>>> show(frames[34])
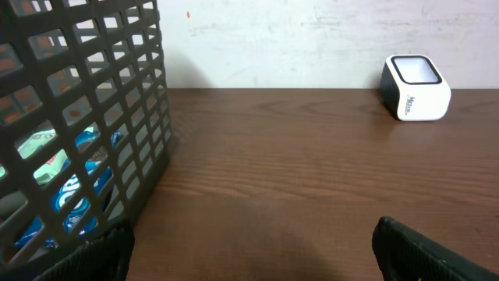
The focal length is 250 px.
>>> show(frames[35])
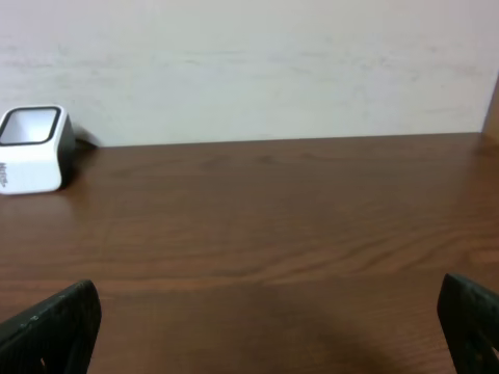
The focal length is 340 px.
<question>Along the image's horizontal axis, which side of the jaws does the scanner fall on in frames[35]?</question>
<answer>Left.</answer>
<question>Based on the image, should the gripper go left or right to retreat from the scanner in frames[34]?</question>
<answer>Left.</answer>
